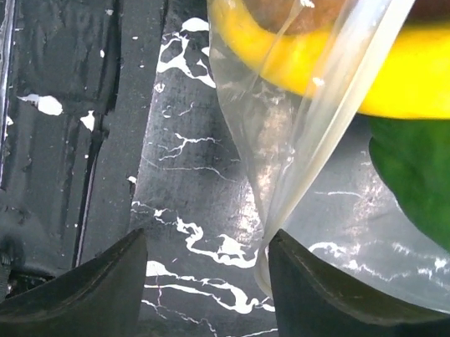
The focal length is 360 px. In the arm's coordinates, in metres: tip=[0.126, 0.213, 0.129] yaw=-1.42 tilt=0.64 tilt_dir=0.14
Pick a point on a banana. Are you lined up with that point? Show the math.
Banana: pixel (442, 68)
Spot straight below the gripper: (204, 177)
Gap right in the picture ≈ 0.078 m
Gap up in the picture ≈ 0.064 m
Picture right, in the arm's axes = (cos(yaw), sin(yaw)) = (cos(-1.42), sin(-1.42)) = (0.150, -0.989)
Picture up, in the arm's axes = (-sin(yaw), cos(yaw)) = (0.989, 0.150)
Move = gap right × picture right + gap up × picture up = 0.078 × (0.150, -0.989) + 0.064 × (0.989, 0.150) = (0.075, -0.068) m
New position = tip + move = (0.126, 0.213) + (0.075, -0.068) = (0.201, 0.145) m
Distance to move = √(0.075² + (-0.068)²) = 0.101 m
Lined up (within 0.02 m)? 0.101 ≥ 0.02, so no
